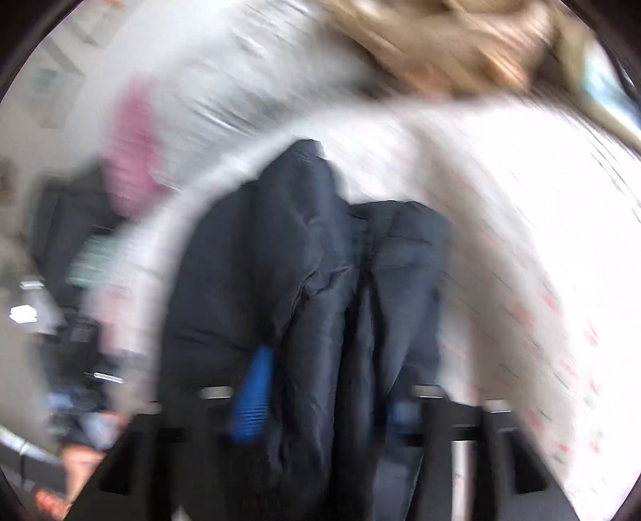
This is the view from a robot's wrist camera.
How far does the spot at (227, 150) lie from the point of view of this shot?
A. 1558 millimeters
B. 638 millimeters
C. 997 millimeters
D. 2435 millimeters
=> B.
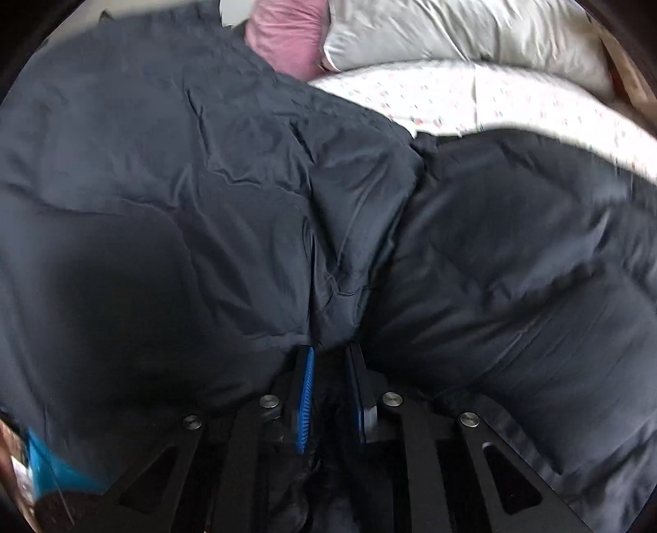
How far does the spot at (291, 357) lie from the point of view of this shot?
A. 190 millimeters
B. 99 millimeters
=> B.
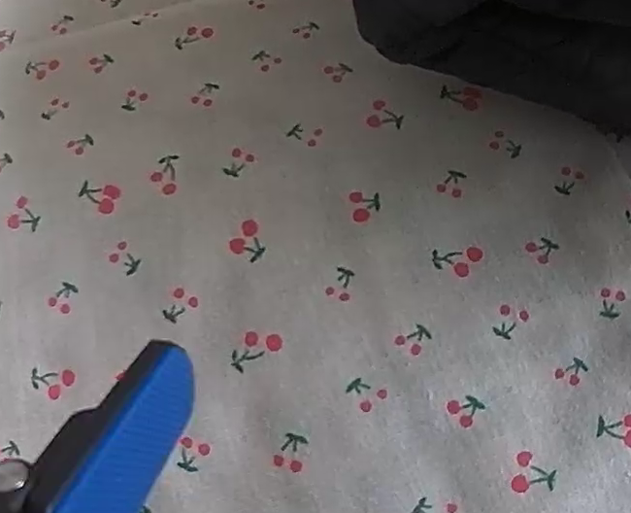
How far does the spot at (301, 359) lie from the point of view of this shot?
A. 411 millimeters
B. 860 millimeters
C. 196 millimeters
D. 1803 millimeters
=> C.
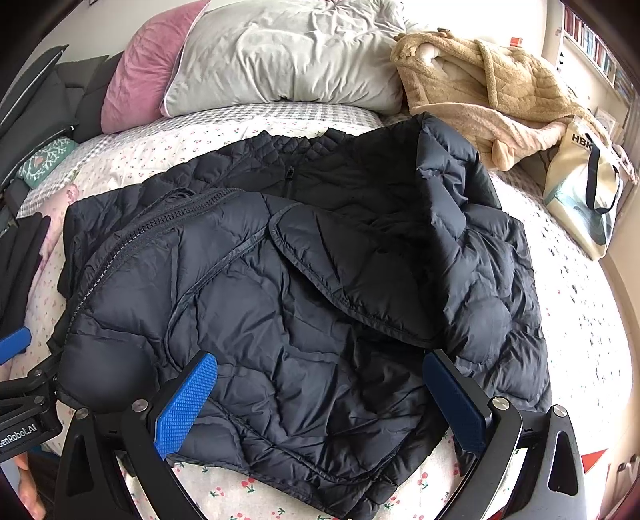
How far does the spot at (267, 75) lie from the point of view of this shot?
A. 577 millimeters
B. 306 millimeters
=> A.
